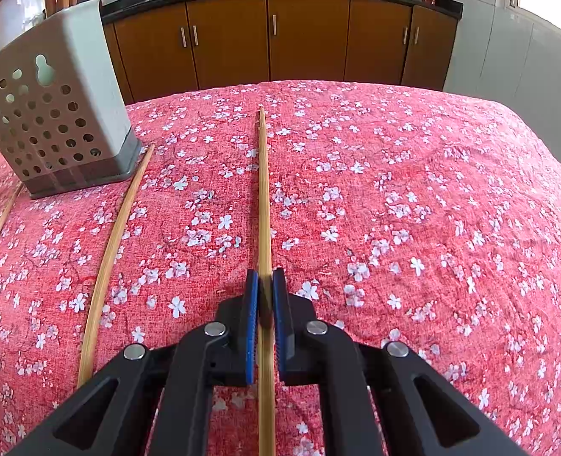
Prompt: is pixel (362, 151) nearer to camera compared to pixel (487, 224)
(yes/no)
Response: No.

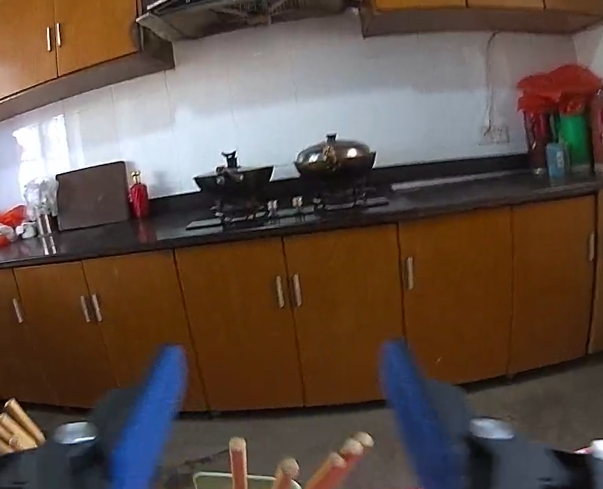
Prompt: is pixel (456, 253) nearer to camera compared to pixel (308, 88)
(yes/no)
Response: Yes.

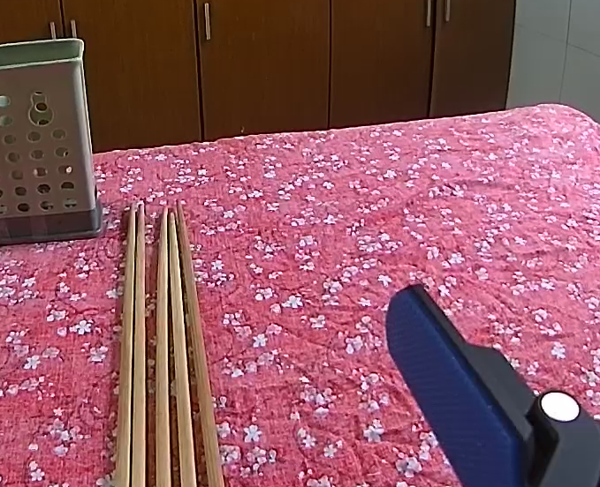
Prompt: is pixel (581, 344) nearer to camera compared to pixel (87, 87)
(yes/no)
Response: Yes.

